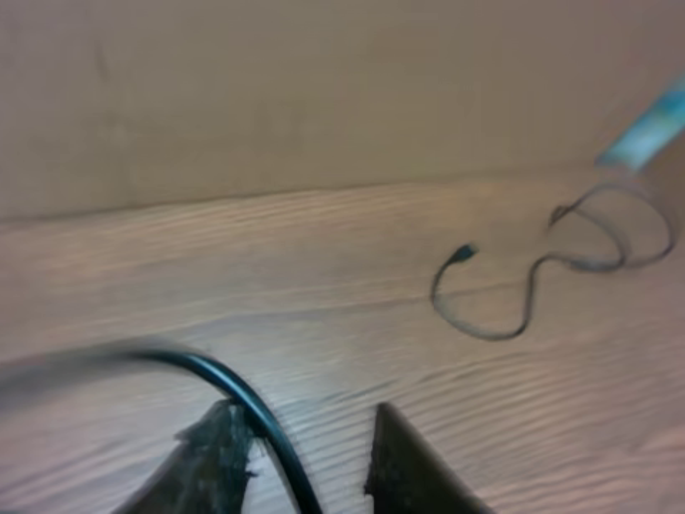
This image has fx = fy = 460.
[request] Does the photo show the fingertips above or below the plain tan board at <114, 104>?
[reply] below
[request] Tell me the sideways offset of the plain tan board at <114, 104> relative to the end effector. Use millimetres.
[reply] left by 186
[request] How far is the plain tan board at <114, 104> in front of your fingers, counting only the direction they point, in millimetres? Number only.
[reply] 366
